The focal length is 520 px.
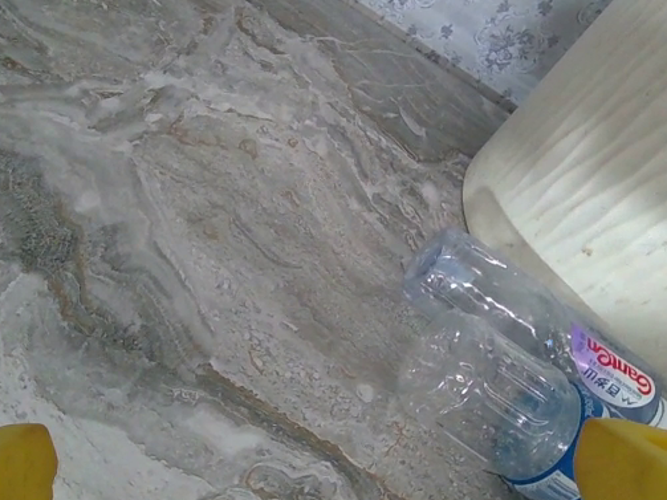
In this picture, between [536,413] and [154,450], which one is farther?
[536,413]

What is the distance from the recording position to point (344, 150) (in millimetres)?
373

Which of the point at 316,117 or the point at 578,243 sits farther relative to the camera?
the point at 316,117

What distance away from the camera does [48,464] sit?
0.089 metres

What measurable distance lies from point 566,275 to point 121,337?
0.257 metres

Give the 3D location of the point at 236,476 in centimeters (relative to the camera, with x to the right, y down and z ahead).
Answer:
(-4.3, 10.1, 22.8)

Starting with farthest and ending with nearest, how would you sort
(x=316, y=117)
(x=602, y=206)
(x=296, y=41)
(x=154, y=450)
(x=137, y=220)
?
(x=296, y=41) > (x=316, y=117) > (x=602, y=206) > (x=137, y=220) > (x=154, y=450)

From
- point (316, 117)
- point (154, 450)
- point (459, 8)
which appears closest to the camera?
point (154, 450)

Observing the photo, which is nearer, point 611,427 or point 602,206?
point 611,427

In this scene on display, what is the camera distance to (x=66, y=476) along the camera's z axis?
198 mm

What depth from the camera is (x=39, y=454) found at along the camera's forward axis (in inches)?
3.39

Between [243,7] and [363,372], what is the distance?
0.977 ft

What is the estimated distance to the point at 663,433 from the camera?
0.280 feet

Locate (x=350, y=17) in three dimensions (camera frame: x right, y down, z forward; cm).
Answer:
(1.5, -20.9, 47.0)

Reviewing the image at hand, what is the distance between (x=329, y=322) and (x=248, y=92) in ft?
0.570

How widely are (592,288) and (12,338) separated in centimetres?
30.9

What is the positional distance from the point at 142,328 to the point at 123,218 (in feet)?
0.203

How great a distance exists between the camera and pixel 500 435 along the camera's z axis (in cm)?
25.0

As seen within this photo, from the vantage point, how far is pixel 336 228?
0.331m

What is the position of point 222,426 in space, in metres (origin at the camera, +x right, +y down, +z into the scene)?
(-0.051, 0.081, 0.236)

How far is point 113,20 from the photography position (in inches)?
13.20

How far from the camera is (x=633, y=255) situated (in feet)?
0.954

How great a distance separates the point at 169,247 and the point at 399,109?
0.241m
